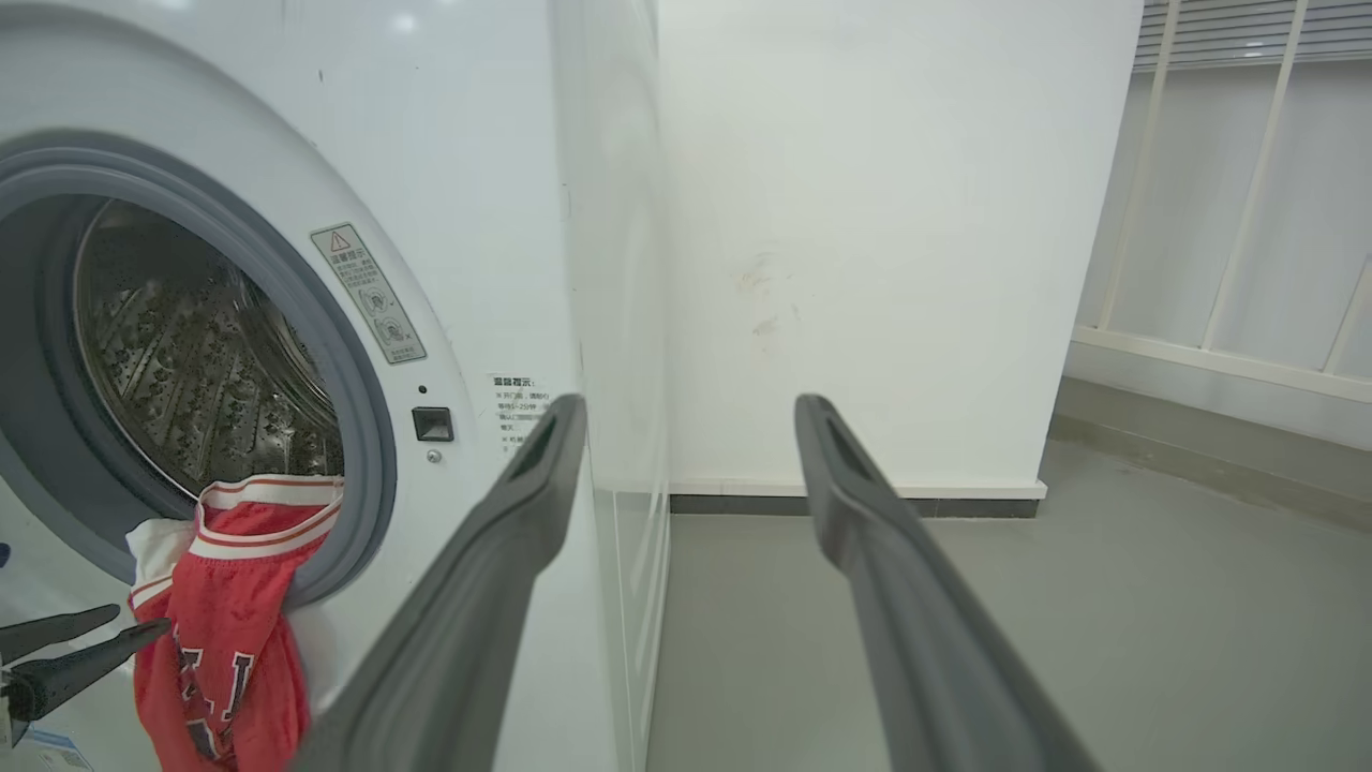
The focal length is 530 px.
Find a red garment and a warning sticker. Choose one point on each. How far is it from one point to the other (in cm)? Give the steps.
Red garment: pixel (221, 700), depth ≈ 35.9 cm
Warning sticker: pixel (340, 245), depth ≈ 28.5 cm
Gap in the image plane ≈ 33.4 cm
Depth gap = 35.9 - 28.5 = 7.4 cm
Distance = √(gap in the image plane² + depth gap²) = √(33.4² + 7.4²) = 34.2 cm
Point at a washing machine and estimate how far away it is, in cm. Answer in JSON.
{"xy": [330, 189], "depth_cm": 27.2}
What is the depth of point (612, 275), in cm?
36.4
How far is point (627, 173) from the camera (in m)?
0.424
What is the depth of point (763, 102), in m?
0.790
